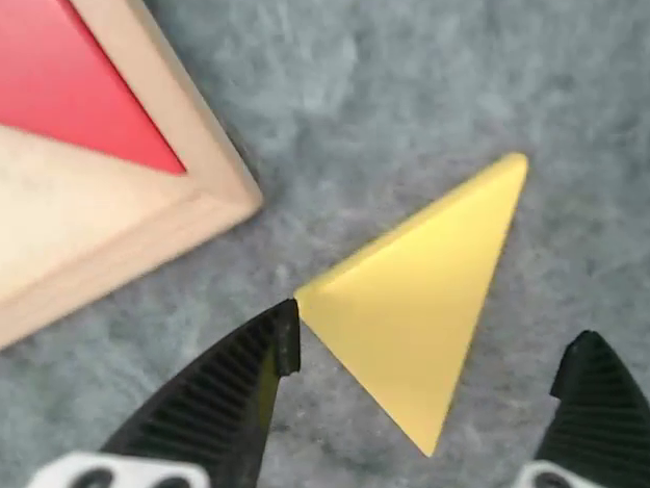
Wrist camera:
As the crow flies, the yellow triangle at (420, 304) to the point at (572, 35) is 7.2 cm.
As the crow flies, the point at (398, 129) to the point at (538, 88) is 3.3 cm.
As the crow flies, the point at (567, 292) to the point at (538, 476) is 7.1 cm.
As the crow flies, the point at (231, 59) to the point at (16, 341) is 10.7 cm.
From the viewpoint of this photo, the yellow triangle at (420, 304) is 12.6 cm away.
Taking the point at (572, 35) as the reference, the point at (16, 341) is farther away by 4.2 cm.
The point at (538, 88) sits 10.7 cm from the camera.
